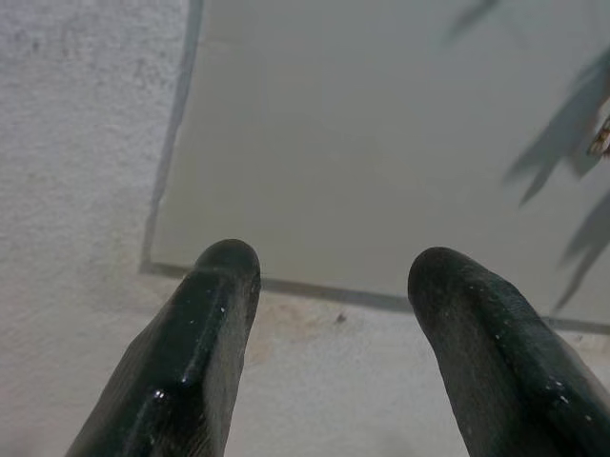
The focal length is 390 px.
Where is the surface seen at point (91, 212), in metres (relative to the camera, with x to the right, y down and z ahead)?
(-0.085, -0.006, 0.149)

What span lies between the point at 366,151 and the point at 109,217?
106mm

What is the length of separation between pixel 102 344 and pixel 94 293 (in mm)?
28

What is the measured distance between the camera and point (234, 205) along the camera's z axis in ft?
0.517

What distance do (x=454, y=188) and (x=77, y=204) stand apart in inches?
6.19

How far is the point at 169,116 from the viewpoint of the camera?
0.456 feet

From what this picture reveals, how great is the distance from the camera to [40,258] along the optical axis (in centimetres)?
15.3

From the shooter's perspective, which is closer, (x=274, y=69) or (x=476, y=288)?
(x=476, y=288)

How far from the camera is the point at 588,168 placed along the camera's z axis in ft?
0.619

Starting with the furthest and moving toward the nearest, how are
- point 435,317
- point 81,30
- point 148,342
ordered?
point 81,30, point 435,317, point 148,342

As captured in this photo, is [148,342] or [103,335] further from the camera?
[103,335]

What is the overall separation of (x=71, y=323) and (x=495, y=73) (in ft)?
0.684

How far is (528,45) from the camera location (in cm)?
15.4

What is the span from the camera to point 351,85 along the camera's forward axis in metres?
0.146

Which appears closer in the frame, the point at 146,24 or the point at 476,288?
the point at 476,288

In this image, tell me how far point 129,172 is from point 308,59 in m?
0.079

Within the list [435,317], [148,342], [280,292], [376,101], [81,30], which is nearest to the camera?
[148,342]

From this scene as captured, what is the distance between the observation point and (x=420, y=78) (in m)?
0.150

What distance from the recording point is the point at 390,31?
0.460 ft

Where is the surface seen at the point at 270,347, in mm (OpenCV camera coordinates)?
(-21, 62, 199)

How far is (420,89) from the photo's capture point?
15.2 cm

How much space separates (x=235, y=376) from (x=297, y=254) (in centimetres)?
9.8

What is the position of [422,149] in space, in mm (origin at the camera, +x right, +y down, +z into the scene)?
(47, -33, 164)
